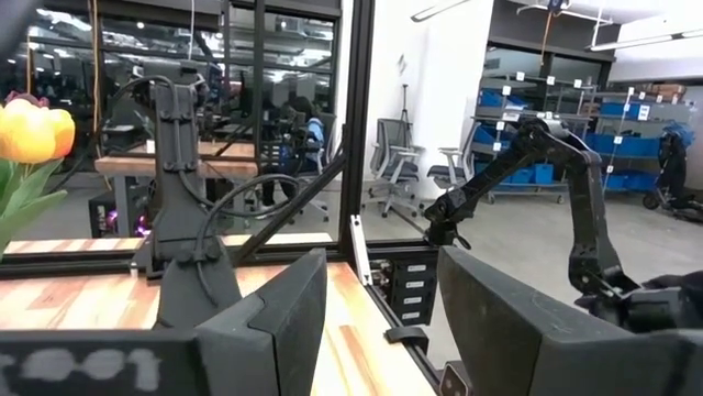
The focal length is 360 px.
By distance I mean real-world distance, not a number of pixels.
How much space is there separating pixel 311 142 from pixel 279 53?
307.9 centimetres

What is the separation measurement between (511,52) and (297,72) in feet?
9.961

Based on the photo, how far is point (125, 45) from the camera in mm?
3690

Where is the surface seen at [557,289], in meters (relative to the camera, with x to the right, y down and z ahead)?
(1.497, 0.649, 2.593)

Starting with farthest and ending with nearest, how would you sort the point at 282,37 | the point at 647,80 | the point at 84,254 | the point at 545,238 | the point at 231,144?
the point at 647,80, the point at 282,37, the point at 545,238, the point at 231,144, the point at 84,254

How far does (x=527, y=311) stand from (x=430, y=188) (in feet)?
14.372

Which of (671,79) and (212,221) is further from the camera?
(671,79)

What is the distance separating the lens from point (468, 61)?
458.3 cm

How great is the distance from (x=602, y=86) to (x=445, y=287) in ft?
21.593

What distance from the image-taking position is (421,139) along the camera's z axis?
15.600ft

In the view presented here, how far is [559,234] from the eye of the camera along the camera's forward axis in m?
3.849

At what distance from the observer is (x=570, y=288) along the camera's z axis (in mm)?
2630

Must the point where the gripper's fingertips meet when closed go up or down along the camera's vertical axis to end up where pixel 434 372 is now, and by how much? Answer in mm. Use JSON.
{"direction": "down", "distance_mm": 206}

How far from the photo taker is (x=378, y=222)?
3676 millimetres

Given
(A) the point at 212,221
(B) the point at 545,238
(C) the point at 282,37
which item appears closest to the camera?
(A) the point at 212,221

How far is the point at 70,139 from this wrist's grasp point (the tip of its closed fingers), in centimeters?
33.3

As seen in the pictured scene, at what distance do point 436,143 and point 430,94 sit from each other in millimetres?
650

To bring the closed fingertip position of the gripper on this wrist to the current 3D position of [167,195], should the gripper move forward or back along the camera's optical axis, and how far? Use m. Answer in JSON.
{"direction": "forward", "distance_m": 0.239}

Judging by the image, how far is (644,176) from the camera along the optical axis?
517.6cm

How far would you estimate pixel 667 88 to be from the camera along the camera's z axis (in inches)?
193.34

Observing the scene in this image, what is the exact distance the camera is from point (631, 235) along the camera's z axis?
3991mm

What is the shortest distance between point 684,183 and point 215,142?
6.018 m

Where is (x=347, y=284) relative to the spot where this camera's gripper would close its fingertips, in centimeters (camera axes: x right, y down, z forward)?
(-2.2, 14.1, 58.0)

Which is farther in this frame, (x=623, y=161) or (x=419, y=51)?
(x=623, y=161)

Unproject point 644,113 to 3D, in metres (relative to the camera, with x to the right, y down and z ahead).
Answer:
(4.177, -1.258, 5.055)

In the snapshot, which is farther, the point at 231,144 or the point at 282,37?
the point at 282,37

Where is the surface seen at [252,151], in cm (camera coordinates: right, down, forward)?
(-65.2, -32.1, 227.8)
